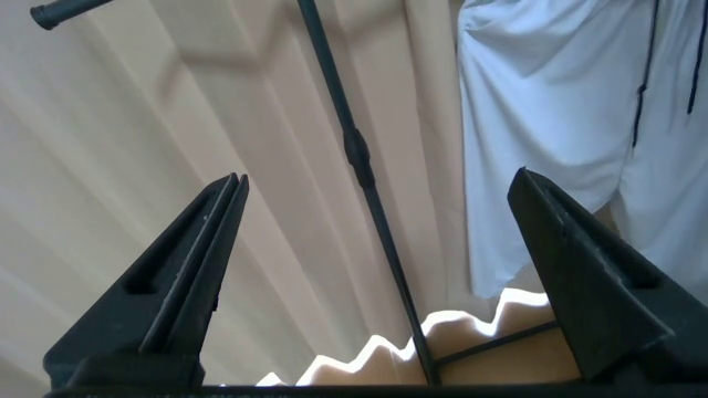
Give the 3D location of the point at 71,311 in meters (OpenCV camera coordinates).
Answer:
(-0.716, 0.287, 0.903)

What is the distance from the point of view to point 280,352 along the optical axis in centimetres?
112.9

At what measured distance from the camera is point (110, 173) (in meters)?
0.700

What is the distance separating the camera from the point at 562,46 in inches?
22.34

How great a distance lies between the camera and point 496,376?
1025 mm

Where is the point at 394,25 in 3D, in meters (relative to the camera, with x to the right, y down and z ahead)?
(0.072, -0.312, 0.657)

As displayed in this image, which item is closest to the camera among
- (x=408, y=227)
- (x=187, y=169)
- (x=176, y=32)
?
(x=176, y=32)

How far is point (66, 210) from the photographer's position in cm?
74.3

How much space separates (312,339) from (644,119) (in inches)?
39.95

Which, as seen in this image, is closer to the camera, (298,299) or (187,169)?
(187,169)

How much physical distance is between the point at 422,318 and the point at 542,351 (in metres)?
0.355

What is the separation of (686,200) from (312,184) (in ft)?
2.220

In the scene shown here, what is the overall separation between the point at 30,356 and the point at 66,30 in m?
0.922

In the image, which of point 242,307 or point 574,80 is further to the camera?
point 242,307

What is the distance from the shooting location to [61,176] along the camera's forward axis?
27.59 inches

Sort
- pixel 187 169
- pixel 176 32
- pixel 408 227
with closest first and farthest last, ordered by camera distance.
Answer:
pixel 176 32 < pixel 187 169 < pixel 408 227

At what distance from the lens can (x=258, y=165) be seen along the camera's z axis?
729mm

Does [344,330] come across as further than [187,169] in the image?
Yes

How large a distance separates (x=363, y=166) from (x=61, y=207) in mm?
642

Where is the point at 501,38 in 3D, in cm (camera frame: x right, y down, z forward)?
(23.9, -26.0, 58.9)

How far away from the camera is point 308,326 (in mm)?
1113

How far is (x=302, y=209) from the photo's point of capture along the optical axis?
0.828m

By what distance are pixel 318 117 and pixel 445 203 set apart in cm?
37.5
